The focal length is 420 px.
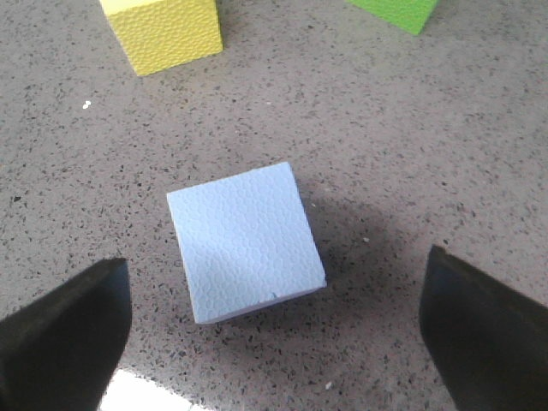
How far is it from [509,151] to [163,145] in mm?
220

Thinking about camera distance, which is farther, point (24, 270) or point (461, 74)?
point (461, 74)

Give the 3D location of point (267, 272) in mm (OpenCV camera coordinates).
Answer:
(-3, 38, 183)

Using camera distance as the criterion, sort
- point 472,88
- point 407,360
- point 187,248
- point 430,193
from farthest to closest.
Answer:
point 472,88
point 430,193
point 407,360
point 187,248

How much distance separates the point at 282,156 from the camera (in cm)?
26.6

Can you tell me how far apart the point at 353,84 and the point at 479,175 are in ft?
0.326

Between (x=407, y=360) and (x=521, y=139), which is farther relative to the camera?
(x=521, y=139)

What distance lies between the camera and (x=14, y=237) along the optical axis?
0.246 m

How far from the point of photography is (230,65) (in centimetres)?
28.7

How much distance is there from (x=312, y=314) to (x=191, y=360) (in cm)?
7.0

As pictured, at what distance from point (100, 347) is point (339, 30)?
269 millimetres

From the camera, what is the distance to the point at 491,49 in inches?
11.62

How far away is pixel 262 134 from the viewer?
0.888 feet

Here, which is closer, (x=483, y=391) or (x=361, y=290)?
(x=483, y=391)

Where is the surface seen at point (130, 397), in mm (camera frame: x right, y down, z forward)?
(-75, 110, 221)

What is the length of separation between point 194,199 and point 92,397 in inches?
4.60

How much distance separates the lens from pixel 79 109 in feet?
0.898

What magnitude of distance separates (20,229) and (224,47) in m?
0.172

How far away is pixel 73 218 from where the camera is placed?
25.1 cm

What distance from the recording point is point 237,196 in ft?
0.635

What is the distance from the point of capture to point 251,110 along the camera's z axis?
27.6 cm

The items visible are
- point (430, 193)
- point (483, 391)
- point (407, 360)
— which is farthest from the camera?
point (430, 193)

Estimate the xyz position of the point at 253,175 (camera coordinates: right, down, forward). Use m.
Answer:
(-0.010, -0.005, 0.197)
